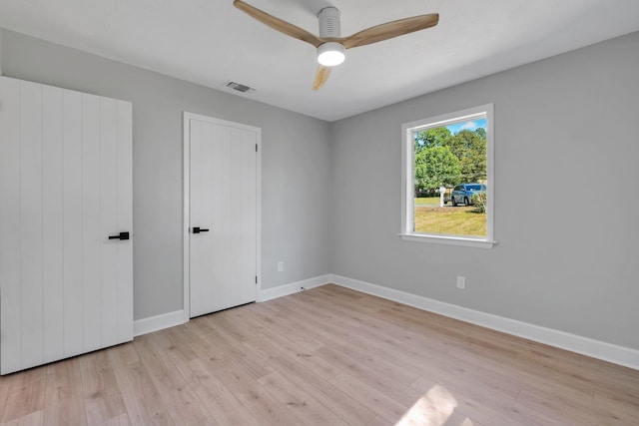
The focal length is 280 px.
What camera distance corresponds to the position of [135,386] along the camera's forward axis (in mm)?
1938

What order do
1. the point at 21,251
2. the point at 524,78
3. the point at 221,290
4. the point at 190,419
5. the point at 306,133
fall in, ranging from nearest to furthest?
the point at 190,419, the point at 21,251, the point at 524,78, the point at 221,290, the point at 306,133

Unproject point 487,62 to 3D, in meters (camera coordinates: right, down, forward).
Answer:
(1.58, -1.42, 2.60)

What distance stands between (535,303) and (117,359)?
147 inches

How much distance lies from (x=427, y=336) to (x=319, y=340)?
1049 mm

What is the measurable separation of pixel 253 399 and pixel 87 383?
1221 millimetres

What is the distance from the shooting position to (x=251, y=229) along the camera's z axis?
3.60 meters

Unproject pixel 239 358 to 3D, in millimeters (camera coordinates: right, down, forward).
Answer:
(-668, 1211, 2303)

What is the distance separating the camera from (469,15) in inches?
77.4

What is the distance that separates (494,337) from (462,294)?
52 cm

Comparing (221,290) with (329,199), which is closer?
(221,290)

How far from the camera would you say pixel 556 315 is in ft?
8.19

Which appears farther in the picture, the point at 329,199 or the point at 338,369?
the point at 329,199

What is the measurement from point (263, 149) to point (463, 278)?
291cm

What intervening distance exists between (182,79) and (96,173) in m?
1.33

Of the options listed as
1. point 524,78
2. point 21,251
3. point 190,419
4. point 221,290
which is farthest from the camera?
point 221,290

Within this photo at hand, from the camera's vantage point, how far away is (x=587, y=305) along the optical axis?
235cm

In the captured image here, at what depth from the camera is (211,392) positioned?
1.89m

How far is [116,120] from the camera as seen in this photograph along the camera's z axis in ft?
8.14

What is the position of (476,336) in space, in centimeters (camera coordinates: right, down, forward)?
(152, 120, 268)

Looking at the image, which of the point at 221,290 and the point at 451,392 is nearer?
the point at 451,392

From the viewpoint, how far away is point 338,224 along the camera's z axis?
4.49 metres

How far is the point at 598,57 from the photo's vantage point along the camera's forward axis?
2295 millimetres
